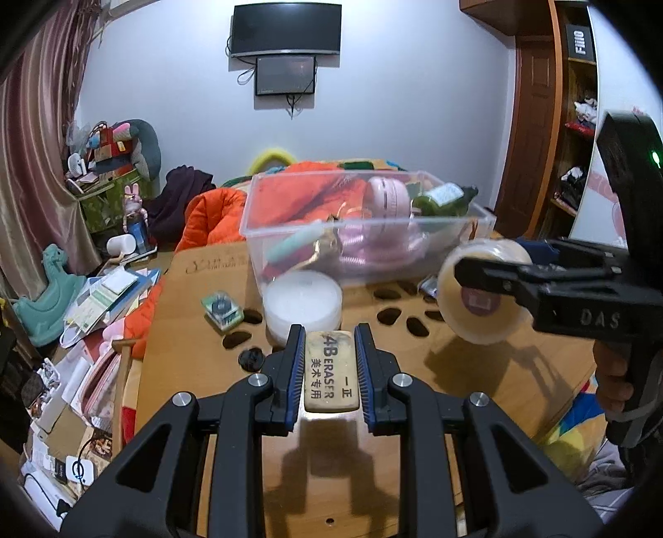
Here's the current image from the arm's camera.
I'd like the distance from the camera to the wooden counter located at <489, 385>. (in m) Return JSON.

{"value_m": 0.16}

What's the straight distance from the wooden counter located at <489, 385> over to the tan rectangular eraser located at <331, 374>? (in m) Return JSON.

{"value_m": 0.15}

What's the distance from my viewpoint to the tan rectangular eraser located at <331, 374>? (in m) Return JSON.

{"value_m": 0.10}

